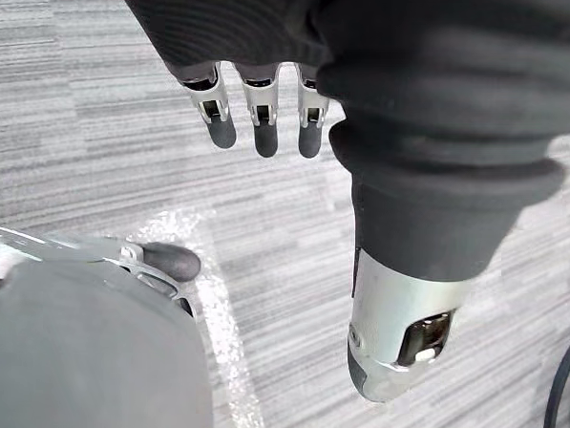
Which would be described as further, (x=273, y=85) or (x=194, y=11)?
(x=273, y=85)

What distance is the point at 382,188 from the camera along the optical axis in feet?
0.218

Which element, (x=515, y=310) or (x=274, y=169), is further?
(x=515, y=310)

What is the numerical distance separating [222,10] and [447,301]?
93mm

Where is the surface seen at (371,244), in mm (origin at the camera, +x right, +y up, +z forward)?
(24, -8, 79)

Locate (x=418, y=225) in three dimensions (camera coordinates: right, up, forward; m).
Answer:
(0.032, -0.003, 0.067)

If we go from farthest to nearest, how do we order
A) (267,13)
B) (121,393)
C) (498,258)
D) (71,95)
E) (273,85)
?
1. (498,258)
2. (71,95)
3. (273,85)
4. (121,393)
5. (267,13)

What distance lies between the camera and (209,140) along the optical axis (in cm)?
55.6

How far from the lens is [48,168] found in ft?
1.595

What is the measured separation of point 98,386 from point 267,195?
1.657ft

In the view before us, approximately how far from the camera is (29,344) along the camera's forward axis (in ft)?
0.262

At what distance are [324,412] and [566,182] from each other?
3.084 feet

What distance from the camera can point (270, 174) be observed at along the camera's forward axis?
58.5 centimetres

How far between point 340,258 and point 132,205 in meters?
0.413

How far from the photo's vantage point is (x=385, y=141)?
0.061 metres

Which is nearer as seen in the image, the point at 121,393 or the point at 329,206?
the point at 121,393

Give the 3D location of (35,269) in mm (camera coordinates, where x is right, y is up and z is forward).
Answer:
(-100, -23, 119)

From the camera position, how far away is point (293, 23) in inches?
2.62

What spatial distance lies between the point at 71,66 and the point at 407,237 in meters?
0.634

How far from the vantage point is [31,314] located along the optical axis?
9.1 cm

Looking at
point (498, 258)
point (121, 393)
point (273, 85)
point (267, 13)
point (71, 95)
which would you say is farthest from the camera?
point (498, 258)

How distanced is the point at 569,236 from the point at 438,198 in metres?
1.113

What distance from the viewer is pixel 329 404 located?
59.9cm
